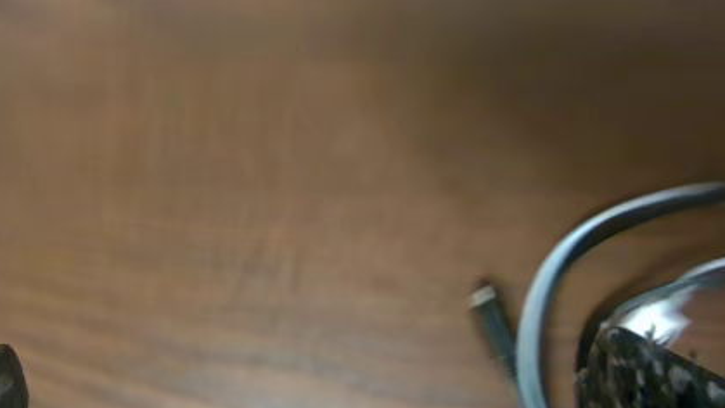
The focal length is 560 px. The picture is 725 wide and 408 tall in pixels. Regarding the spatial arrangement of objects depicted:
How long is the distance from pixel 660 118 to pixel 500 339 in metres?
0.109

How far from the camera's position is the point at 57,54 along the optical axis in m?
0.285

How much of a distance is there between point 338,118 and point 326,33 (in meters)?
0.042

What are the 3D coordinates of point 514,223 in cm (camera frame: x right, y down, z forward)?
(6.1, 0.8, 24.1)

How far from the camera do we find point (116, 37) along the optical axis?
281 mm

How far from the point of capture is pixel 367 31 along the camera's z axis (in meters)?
0.261

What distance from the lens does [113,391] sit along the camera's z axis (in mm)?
254

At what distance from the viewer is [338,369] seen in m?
0.242

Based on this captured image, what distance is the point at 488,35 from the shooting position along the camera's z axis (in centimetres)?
25.3

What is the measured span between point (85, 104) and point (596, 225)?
24.8 centimetres

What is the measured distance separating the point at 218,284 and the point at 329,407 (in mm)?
73

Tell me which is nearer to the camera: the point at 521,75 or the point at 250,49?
the point at 521,75

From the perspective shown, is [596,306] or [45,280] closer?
[596,306]

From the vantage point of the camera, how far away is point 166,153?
0.267m

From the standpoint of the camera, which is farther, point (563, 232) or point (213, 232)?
point (213, 232)

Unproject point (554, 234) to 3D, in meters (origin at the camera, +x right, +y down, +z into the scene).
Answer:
(0.076, 0.012, 0.238)

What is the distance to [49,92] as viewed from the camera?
28.2cm

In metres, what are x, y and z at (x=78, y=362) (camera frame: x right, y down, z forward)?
(-0.138, 0.077, 0.258)

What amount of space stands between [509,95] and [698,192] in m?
0.080

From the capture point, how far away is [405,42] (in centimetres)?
25.8

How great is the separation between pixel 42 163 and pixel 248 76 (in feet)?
0.395
